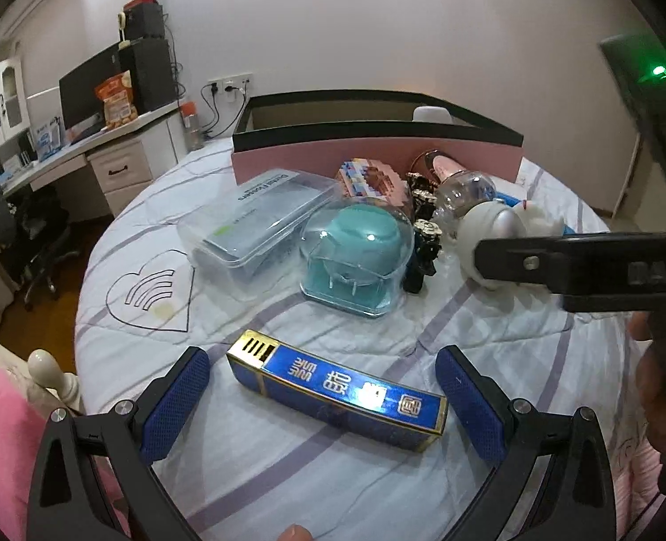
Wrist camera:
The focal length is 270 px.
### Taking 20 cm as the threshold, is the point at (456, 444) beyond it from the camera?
No.

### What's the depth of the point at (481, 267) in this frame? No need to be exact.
Estimated at 12 cm.

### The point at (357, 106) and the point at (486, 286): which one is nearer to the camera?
It looks like the point at (486, 286) is nearer.

